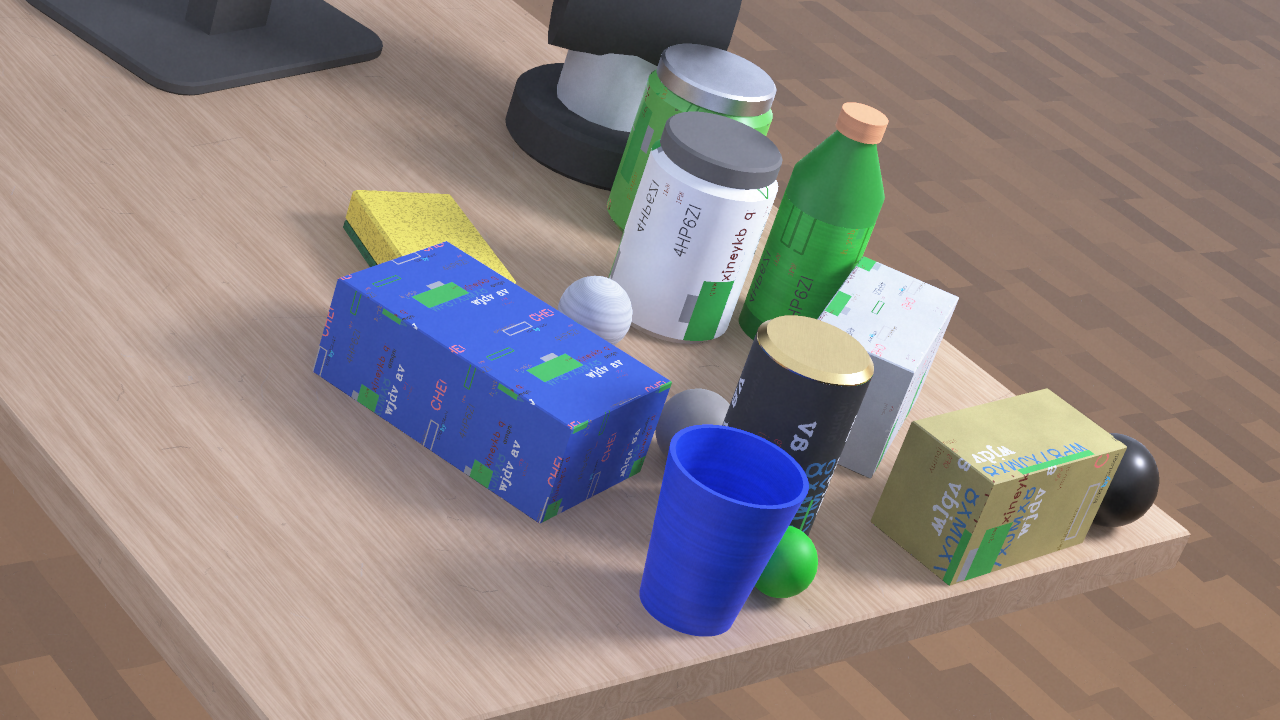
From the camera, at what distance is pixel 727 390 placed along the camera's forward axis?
4.975 ft

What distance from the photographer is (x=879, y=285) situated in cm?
152.7

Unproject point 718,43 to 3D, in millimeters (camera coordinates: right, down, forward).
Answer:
(53, -213, 1675)

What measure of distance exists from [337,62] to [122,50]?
0.16 meters

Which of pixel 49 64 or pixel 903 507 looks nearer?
pixel 903 507

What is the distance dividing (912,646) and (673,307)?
1.20 m

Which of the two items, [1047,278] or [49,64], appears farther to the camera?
[1047,278]

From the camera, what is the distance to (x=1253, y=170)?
4.26 m

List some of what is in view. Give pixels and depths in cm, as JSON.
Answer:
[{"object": "cup", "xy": [715, 529], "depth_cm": 123.7}, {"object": "ball", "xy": [598, 307], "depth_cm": 147.9}]

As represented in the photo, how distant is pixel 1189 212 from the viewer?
4.00 meters

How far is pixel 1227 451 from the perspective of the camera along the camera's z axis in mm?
3284

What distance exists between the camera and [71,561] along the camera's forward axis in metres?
2.34

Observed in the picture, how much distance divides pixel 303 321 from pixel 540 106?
342 millimetres

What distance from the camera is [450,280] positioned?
1396mm

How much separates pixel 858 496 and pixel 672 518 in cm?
23.1

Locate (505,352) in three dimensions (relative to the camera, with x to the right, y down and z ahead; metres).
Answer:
(-0.073, -0.004, 1.344)

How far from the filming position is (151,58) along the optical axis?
1.65 metres

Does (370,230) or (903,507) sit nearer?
(903,507)
